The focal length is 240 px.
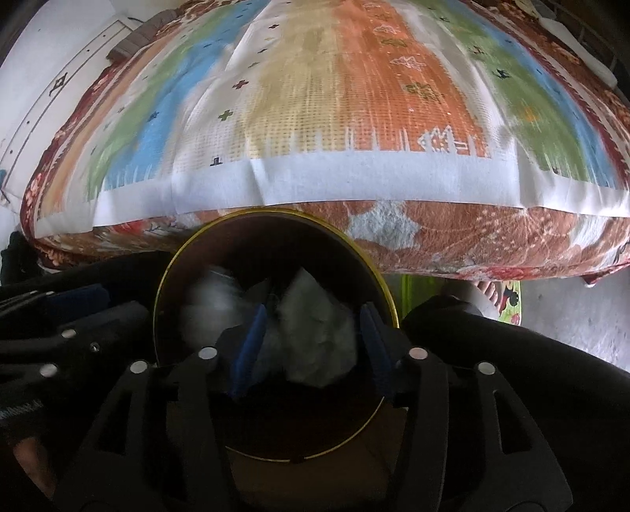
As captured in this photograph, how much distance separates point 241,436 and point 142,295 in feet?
0.757

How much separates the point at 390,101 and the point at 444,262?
0.573 ft

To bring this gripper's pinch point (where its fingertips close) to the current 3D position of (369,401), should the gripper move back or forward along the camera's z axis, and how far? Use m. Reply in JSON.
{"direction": "forward", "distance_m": 0.041}

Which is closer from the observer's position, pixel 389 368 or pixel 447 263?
pixel 389 368

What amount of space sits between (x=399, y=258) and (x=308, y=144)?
14.8 centimetres

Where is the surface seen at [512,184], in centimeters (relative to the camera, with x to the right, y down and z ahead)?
(17.5, -5.7, 15.3)

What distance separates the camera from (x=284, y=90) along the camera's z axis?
0.202 meters

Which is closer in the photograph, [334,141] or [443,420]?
[443,420]

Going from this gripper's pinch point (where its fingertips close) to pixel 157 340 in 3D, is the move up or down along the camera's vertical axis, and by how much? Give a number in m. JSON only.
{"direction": "down", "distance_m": 0.062}

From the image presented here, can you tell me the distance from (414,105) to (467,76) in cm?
11.8

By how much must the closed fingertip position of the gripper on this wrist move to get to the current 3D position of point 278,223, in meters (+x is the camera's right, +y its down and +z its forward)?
(-0.032, -0.060, 0.093)

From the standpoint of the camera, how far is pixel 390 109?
0.174 m

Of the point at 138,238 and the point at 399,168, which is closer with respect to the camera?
the point at 399,168

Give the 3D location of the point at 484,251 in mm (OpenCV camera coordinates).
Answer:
(173, 2, 200)

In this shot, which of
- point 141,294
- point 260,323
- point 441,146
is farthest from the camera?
point 141,294

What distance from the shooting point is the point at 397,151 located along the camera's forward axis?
0.169m

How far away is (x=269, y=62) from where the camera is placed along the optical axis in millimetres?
239

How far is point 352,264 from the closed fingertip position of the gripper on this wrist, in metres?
0.084

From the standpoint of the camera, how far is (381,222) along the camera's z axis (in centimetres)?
20.2

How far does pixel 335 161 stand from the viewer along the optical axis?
0.179m

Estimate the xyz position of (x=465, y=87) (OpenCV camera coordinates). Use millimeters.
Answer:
(163, -173, 176)

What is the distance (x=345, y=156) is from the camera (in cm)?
17.7

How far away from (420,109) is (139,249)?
0.448 m

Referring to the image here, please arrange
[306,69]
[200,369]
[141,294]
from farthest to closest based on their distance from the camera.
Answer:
[141,294] > [306,69] > [200,369]

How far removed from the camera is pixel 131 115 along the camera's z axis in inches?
11.49

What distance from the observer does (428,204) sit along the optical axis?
180 millimetres

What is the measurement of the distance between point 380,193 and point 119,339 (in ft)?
0.645
